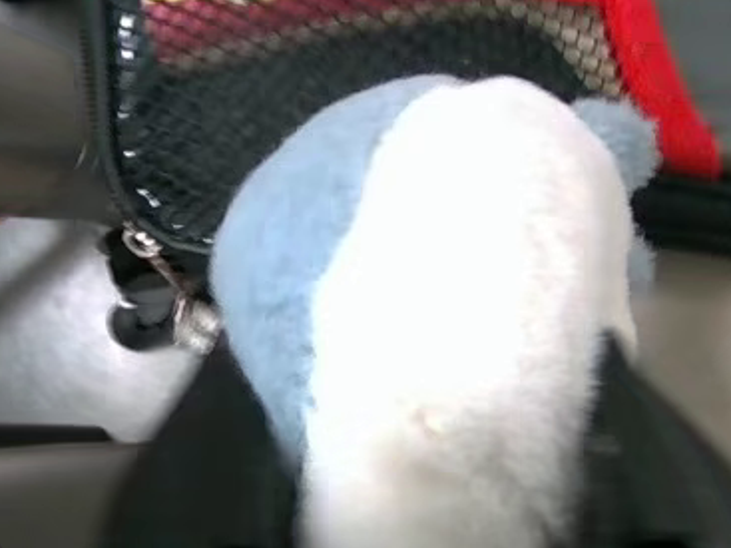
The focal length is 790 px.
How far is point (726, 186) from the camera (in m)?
0.169
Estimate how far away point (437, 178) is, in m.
0.069
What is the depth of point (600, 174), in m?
0.077
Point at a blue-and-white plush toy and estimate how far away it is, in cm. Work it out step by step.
Position in the image: (423, 260)
Endpoints: (240, 365), (585, 427)
Span in the image = sqrt((585 - 240)**2 + (427 - 365)**2) = 351 px
Actual span ~ 3.0 cm
Depth = focal length * actual span / span in the image = 790 * 3.0 / 351 = 6.8 cm
